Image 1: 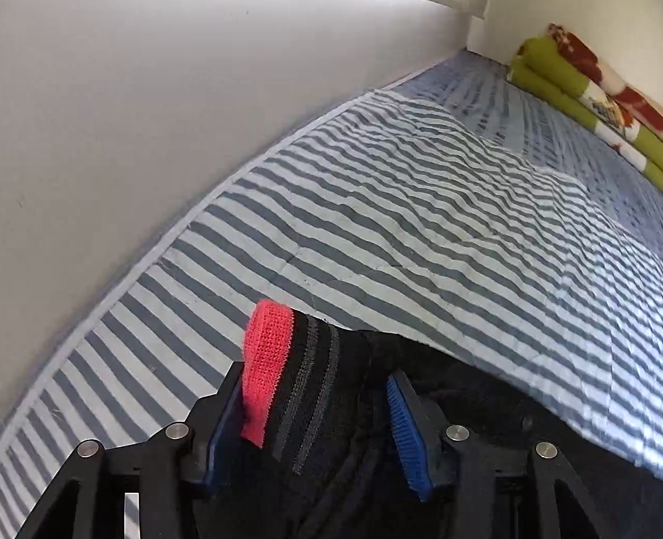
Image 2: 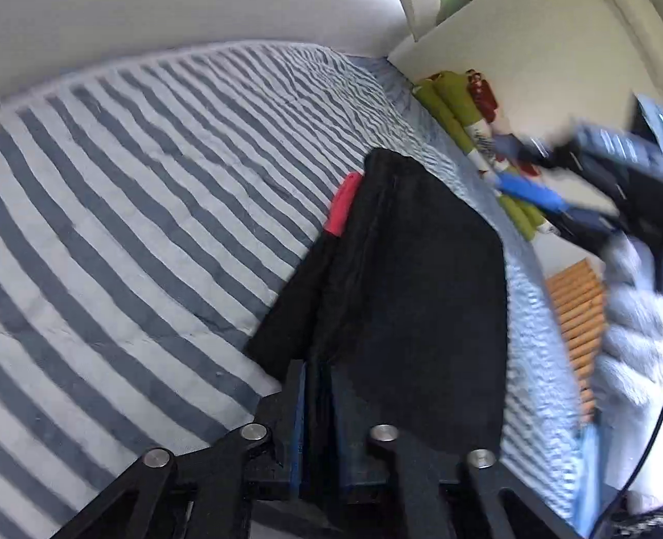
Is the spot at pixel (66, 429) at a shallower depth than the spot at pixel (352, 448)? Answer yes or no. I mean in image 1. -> no
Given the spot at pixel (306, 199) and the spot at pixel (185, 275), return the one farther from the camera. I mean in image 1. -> spot at pixel (306, 199)
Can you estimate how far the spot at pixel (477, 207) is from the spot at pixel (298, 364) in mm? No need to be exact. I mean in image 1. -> 288
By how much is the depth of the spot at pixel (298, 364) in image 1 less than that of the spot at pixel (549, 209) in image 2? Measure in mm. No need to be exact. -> 173
